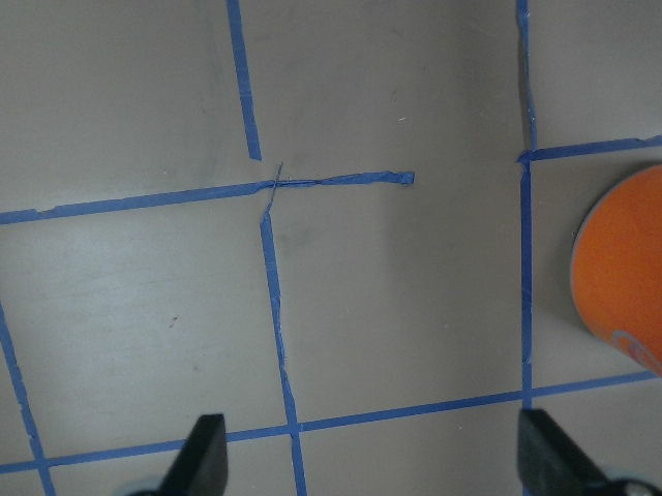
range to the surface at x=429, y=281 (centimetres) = 44.6
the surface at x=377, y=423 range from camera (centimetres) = 47.3
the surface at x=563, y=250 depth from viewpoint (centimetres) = 45.0
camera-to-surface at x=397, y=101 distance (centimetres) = 40.9
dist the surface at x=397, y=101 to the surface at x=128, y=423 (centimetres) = 38.4
